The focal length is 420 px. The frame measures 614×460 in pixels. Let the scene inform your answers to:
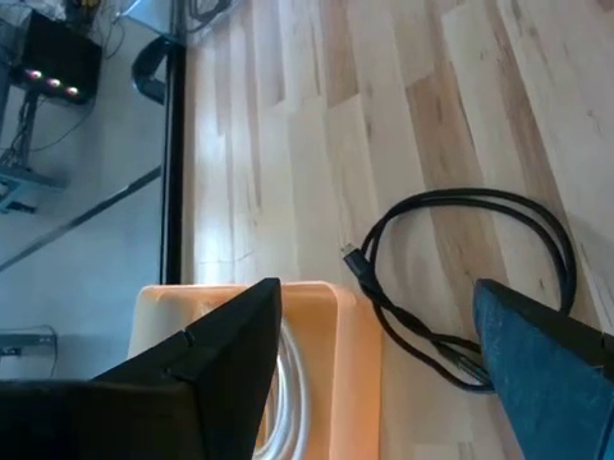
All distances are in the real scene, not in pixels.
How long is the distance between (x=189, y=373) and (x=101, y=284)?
8.889 ft

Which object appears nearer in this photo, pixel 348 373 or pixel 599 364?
pixel 599 364

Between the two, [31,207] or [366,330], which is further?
[31,207]

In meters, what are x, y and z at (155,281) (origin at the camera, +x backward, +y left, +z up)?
(-0.508, 0.179, -0.062)

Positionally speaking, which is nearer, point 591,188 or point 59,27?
point 591,188

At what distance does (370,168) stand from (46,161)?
3.65 metres

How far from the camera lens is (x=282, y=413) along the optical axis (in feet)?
0.94

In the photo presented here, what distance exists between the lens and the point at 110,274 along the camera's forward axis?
2460mm

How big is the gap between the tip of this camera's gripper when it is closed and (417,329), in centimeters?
19.7

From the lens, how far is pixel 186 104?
59.9cm

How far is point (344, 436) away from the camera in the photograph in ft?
0.83

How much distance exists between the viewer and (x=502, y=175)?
28.3 centimetres

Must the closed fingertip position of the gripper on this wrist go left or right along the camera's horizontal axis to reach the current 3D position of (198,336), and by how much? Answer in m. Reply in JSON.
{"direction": "left", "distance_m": 0.038}

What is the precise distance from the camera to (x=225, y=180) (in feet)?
1.62

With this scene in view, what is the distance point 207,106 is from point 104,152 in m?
2.64

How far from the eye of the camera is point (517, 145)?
0.28 m

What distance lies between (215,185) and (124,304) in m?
2.04

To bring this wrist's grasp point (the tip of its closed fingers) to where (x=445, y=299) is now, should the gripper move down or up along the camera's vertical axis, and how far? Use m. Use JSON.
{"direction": "down", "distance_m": 0.030}

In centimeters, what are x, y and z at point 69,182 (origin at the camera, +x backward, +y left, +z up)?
(-309.0, 168.6, 34.1)

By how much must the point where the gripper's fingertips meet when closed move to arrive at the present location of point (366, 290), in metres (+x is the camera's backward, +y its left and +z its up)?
(-0.203, -0.026, -0.026)

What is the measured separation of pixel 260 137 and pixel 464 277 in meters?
0.28

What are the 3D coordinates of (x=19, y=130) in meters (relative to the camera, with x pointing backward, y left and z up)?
(-3.191, 2.091, 0.724)

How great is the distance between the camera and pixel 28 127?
128.92 inches

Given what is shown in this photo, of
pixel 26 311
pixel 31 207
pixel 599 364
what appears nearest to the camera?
pixel 599 364

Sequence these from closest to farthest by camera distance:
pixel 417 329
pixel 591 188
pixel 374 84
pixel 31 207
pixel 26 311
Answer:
pixel 591 188 < pixel 417 329 < pixel 374 84 < pixel 26 311 < pixel 31 207

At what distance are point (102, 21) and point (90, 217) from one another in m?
1.75

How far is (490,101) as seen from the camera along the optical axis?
301 millimetres
